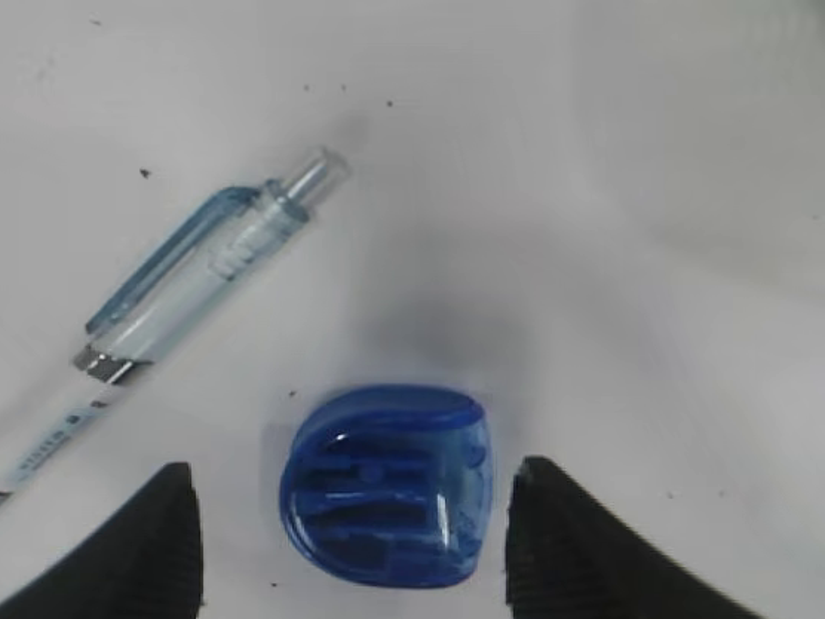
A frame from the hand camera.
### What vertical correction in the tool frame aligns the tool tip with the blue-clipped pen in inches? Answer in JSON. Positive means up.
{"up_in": 0.5}

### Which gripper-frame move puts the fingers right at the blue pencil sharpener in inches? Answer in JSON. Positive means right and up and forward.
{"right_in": 0.3, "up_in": -0.4, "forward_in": 0.5}

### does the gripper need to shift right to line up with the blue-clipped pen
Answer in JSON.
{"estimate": false}

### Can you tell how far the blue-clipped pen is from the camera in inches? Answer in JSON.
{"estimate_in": 5.6}

